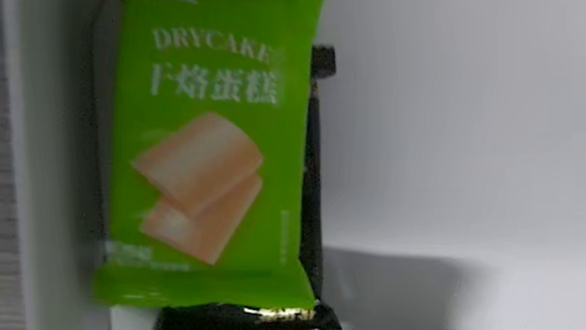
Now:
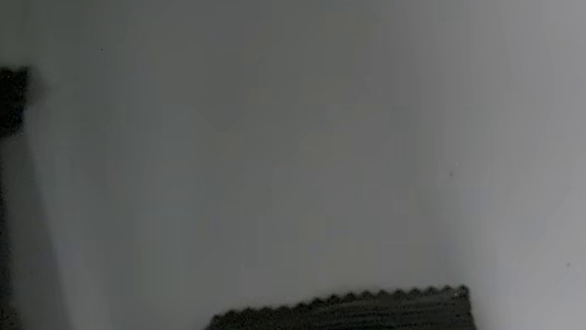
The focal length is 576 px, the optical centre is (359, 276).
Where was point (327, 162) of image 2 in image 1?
[472, 111]
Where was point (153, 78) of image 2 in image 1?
[391, 59]
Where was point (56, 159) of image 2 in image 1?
[338, 96]
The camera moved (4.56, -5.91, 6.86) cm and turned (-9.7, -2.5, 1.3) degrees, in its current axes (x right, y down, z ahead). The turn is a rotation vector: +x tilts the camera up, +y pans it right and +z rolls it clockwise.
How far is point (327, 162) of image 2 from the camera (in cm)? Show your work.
Same point in image 1: (472, 111)
Lens distortion: small, but non-square pixels can throw off triangulation
Depth ≈ 9.4 cm
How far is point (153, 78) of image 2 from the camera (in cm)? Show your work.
Same point in image 1: (391, 59)
Lens distortion: small, but non-square pixels can throw off triangulation
Depth ≈ 8.7 cm
